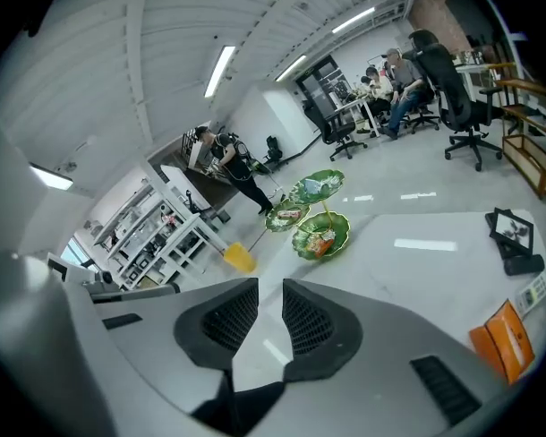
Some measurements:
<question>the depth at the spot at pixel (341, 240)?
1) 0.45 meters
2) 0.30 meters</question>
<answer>1)</answer>
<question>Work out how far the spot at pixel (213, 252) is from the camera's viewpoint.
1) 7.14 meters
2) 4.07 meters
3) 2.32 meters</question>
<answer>3)</answer>
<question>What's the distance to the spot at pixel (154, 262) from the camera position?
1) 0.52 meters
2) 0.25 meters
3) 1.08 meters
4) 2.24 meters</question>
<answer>4)</answer>
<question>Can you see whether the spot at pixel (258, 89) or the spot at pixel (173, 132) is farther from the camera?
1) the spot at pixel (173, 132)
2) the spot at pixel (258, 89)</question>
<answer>2)</answer>
